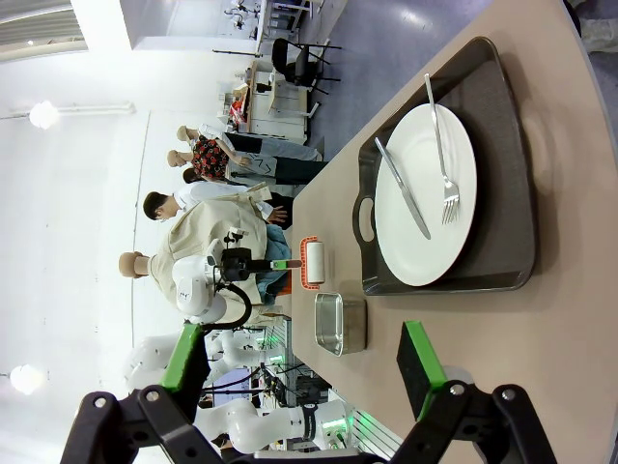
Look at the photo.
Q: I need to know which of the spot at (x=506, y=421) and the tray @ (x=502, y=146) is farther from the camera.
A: Farther: the tray @ (x=502, y=146)
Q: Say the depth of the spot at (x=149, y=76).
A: Around 4.09 m.
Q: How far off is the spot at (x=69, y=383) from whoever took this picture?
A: It's about 3.68 m away.
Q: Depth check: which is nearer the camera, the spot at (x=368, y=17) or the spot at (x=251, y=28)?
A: That's the spot at (x=368, y=17).
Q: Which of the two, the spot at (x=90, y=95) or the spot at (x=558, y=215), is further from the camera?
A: That's the spot at (x=90, y=95).
